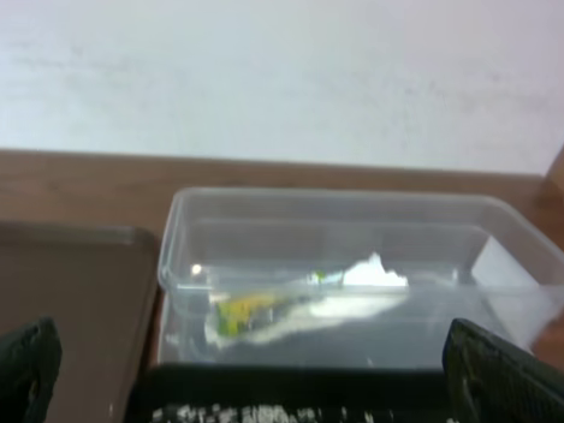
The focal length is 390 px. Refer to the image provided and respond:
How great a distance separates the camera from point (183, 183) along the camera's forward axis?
1.839ft

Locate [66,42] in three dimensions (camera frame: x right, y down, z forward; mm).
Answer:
(-300, -236, 515)

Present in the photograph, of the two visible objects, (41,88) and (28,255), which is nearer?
(28,255)

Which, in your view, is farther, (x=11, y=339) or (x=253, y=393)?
(x=253, y=393)

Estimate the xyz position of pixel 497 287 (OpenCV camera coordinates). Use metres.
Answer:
(0.151, 0.054, 0.288)

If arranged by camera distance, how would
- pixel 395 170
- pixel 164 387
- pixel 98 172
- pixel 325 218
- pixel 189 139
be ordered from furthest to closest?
pixel 395 170
pixel 189 139
pixel 98 172
pixel 325 218
pixel 164 387

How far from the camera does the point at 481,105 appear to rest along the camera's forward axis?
0.63 metres

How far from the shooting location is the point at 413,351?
1.069 feet

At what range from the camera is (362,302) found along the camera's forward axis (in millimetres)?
288

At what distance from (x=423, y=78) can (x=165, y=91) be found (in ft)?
1.26

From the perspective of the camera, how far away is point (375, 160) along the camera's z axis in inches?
26.22

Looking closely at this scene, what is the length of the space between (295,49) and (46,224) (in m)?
0.40

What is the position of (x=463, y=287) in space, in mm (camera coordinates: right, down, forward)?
(128, 54, 288)

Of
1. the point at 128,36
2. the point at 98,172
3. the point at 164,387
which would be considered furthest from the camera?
the point at 98,172

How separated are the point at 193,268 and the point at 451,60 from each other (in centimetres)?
47.6

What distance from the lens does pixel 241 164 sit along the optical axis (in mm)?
629

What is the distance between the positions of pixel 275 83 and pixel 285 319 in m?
0.40

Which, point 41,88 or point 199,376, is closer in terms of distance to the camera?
point 199,376

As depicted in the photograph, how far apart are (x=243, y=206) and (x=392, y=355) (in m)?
0.18

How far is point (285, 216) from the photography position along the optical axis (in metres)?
0.38

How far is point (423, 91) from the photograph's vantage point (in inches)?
23.95

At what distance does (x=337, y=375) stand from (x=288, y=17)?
1.490ft

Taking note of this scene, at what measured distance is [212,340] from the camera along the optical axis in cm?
29.4
